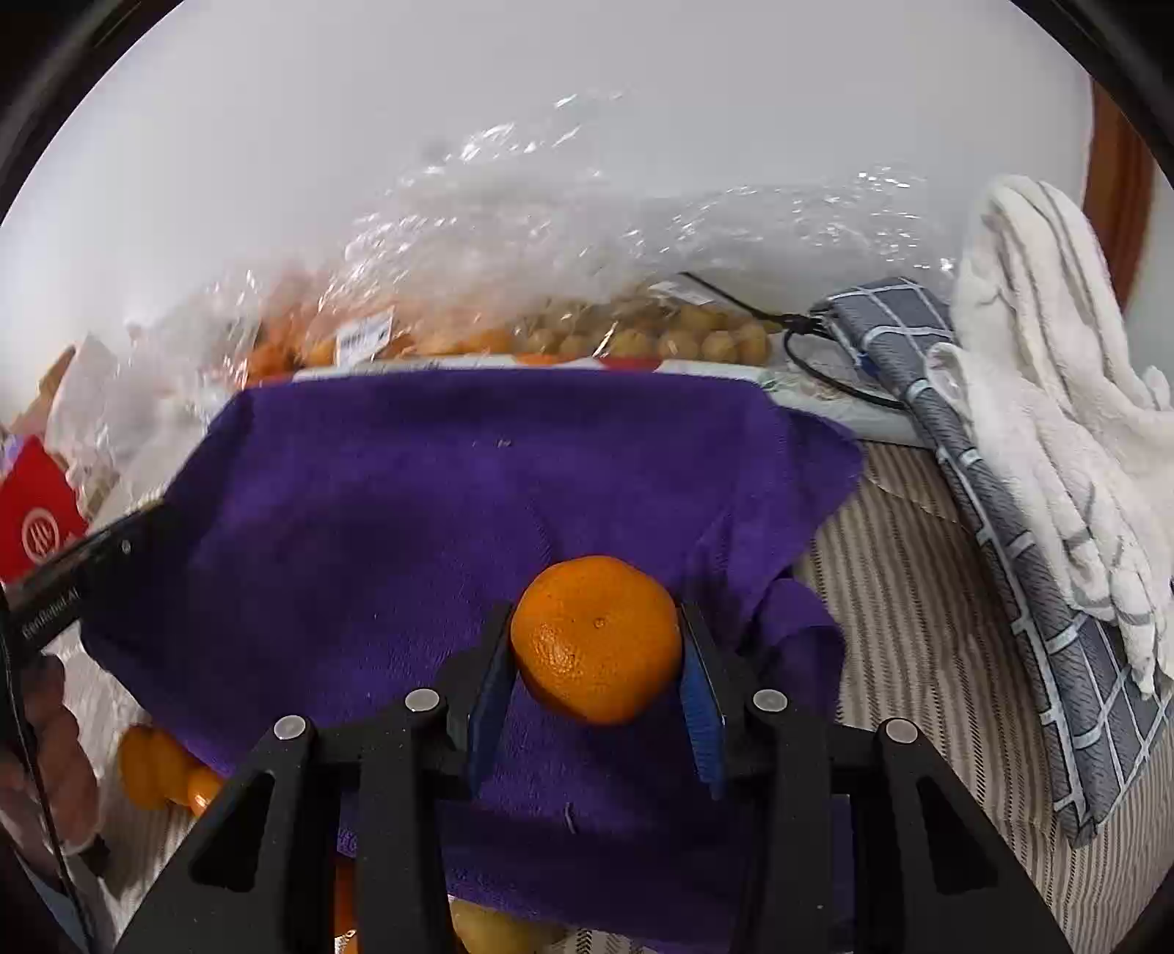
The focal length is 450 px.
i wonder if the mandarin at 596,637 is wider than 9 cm nope
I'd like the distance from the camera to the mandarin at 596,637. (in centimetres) roughly 9.5 cm
